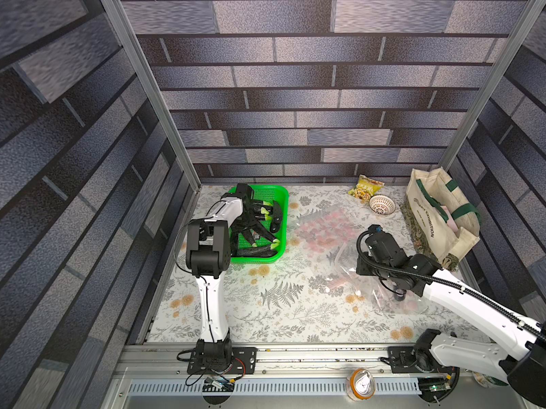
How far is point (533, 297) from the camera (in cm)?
72.4
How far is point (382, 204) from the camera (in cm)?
112.8
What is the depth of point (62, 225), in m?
0.567
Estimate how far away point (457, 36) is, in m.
0.791
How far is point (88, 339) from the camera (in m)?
0.643
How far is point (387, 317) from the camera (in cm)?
84.0
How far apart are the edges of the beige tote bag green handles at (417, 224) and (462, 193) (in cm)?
19.1
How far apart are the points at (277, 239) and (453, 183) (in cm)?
70.4
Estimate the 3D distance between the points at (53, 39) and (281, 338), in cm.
96.5
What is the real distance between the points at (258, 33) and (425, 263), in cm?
81.9
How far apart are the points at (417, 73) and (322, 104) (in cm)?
34.8
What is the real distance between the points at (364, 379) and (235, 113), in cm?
98.1
